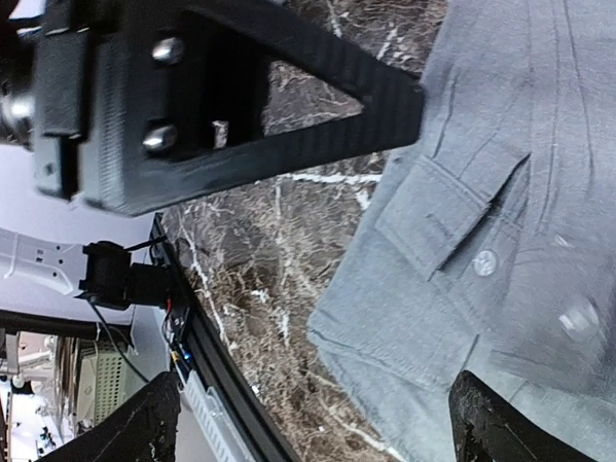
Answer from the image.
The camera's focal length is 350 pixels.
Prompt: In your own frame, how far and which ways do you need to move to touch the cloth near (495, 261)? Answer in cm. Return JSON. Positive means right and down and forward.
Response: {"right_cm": 8.4, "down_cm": -0.3, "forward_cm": 6.4}

